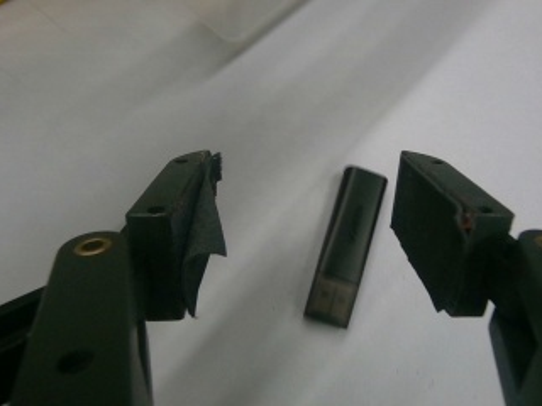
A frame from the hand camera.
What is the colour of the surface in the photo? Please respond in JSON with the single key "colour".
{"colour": "white"}
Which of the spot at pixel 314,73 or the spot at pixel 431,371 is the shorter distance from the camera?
the spot at pixel 431,371
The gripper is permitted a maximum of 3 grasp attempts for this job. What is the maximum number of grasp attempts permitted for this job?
3 attempts
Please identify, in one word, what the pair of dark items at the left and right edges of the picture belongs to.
Gripper
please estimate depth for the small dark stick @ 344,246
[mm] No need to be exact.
around 137 mm
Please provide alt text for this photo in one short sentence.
A small dark USB stick lies on a white surface between two gripper fingers.
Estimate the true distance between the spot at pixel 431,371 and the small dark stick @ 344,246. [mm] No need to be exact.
around 56 mm
